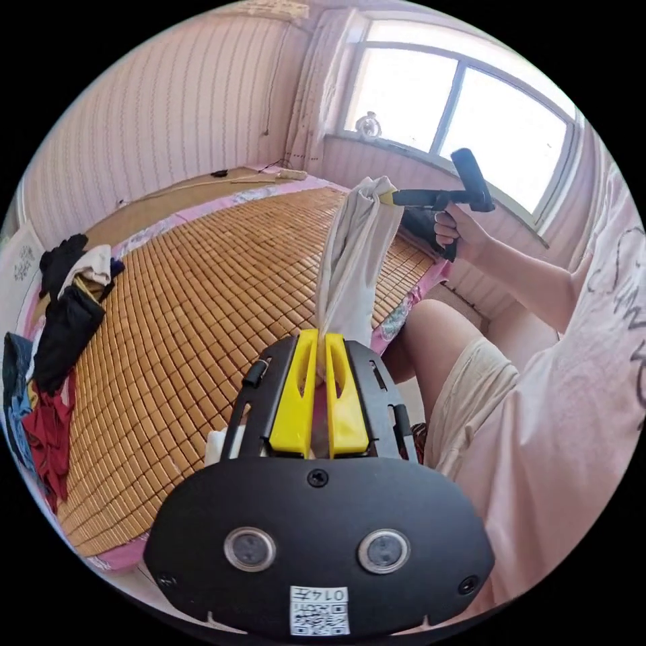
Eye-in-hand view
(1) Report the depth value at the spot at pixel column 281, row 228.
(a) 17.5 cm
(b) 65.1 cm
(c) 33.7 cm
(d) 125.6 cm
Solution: b
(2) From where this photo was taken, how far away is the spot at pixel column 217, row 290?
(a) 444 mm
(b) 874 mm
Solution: a
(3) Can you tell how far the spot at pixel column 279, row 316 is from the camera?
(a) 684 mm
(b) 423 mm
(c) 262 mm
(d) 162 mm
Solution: b
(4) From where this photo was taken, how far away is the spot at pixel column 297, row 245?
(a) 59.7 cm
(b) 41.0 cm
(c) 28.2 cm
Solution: a
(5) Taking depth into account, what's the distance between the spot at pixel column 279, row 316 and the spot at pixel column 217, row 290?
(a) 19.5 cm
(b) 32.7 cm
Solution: a
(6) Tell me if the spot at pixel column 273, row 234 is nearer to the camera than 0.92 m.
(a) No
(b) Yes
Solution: b
